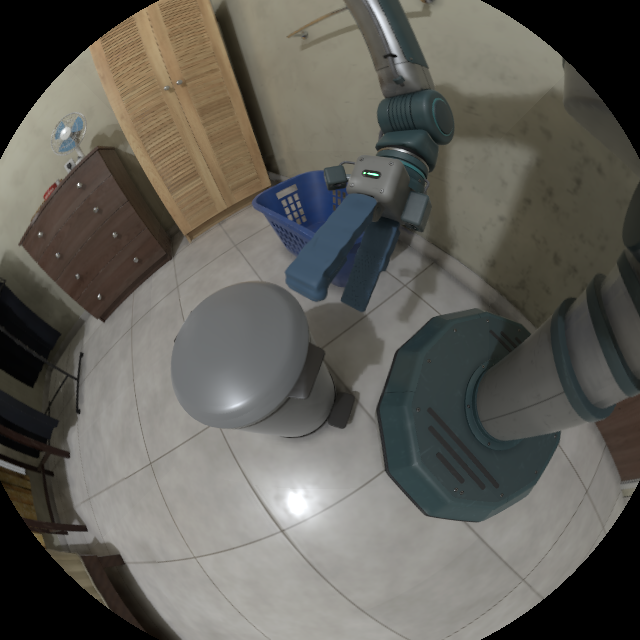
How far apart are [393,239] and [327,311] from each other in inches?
20.85

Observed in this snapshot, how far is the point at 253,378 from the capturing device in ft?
0.805

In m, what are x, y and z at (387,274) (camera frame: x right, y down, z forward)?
(0.257, -0.173, 0.782)

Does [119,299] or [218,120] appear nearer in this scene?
[218,120]

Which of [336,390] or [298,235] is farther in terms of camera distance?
[298,235]

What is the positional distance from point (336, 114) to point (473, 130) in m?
0.586

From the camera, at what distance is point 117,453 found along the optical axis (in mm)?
535

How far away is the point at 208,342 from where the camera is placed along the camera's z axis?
0.894ft

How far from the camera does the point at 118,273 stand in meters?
0.951

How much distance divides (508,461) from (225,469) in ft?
2.386

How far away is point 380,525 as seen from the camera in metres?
0.361

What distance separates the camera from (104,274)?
876 millimetres

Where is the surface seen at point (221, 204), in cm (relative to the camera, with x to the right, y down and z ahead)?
(-65.4, -76.7, 118.8)

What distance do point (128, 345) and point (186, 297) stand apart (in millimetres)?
473

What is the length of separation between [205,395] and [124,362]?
1.060 m

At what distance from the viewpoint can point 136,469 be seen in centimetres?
49.8

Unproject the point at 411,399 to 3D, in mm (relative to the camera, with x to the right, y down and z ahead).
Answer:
(171, 148, 360)

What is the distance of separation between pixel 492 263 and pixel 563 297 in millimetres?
272

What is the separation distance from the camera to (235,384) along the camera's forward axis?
0.796 feet

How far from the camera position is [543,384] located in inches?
5.70

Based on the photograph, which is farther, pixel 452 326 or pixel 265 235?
pixel 265 235

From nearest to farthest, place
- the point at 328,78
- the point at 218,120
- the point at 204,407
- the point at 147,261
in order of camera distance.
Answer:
the point at 204,407
the point at 328,78
the point at 218,120
the point at 147,261

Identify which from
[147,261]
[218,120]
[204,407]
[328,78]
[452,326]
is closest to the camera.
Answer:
[204,407]
